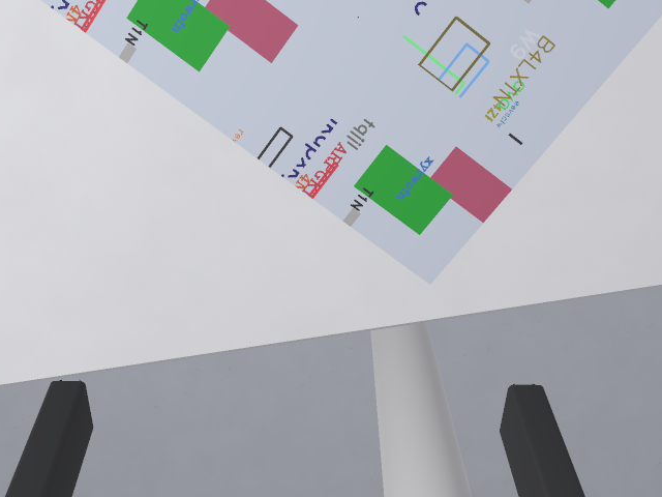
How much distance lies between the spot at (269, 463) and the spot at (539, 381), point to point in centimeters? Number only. 53.5
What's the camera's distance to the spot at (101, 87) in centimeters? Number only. 36.8
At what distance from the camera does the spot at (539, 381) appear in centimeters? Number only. 144.3
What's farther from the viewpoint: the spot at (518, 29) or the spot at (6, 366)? spot at (6, 366)
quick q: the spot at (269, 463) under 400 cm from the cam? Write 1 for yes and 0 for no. 1
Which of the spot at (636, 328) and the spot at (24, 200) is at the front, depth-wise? spot at (24, 200)
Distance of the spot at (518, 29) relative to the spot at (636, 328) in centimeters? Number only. 117.1
